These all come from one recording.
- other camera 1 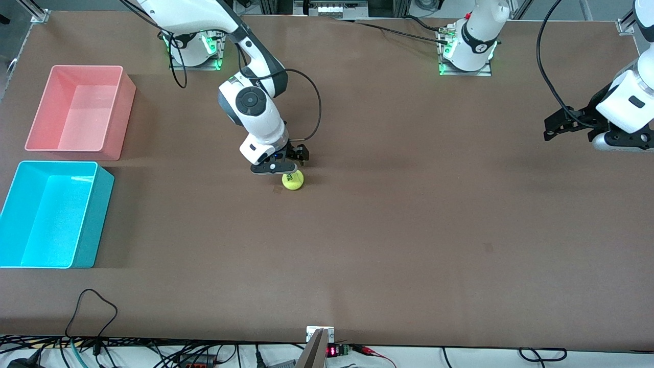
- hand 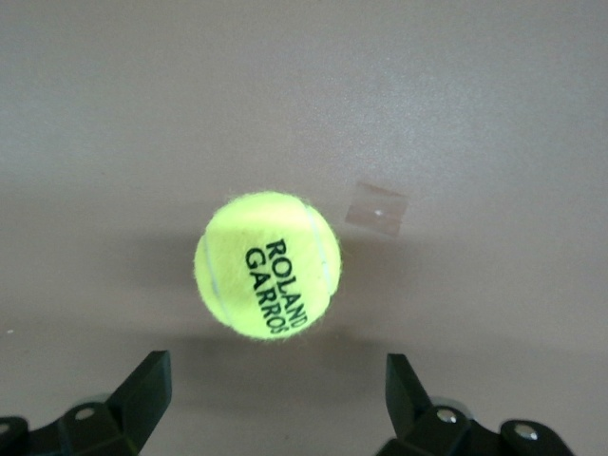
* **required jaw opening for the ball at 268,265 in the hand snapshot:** 2.4 inches
